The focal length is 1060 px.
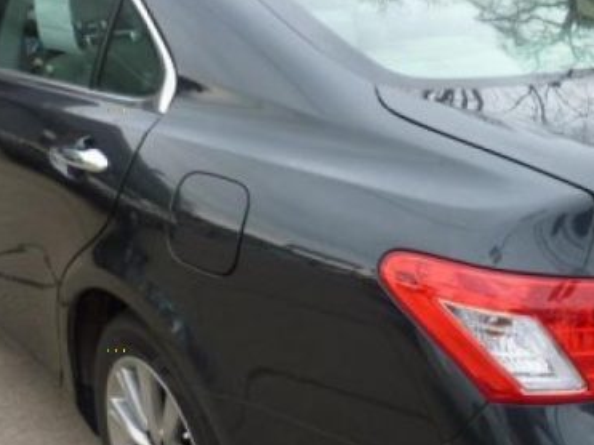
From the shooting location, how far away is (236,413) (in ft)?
6.76

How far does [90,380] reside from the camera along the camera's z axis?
9.32 feet

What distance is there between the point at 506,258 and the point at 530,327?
0.11m

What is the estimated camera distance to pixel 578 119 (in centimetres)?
188

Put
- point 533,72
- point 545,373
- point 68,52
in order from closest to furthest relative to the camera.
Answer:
point 545,373
point 533,72
point 68,52

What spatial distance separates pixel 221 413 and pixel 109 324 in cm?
58

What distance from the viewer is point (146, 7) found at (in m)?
2.51

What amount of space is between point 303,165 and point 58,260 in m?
0.98

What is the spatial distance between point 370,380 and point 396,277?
18 cm

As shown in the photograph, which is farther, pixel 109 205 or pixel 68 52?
pixel 68 52

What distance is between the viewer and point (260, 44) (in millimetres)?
2216

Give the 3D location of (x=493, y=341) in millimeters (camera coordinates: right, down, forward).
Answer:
(306, 186, 1618)

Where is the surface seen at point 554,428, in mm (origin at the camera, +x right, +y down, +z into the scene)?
(395, 316, 1580)

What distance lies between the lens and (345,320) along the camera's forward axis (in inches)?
70.4

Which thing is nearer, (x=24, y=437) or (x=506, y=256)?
(x=506, y=256)

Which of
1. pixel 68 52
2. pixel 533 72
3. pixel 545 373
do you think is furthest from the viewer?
pixel 68 52

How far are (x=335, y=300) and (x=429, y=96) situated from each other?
1.50ft

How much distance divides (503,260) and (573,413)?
263 millimetres

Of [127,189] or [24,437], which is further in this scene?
[24,437]

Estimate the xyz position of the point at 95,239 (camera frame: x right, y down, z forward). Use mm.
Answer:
(-455, 40, 2486)

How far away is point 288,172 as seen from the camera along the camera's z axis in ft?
6.50

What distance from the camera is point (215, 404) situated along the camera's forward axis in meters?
2.11

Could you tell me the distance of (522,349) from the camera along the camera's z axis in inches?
63.3
